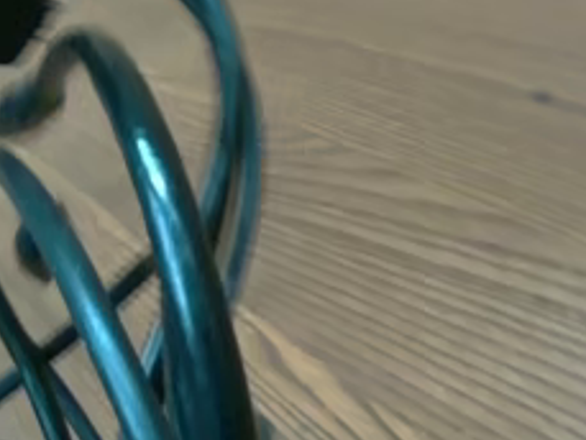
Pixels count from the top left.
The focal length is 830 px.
From where the picture was taken, point (484,282) is about 386 millimeters away.
From the camera's viewpoint, the farther of point (579,72) and point (275,303) is point (579,72).
Between point (277,310) and point (438,116), the nearer to the camera turns out to be point (277,310).
Point (106,211) lies at roughly 544 millimeters from the camera.
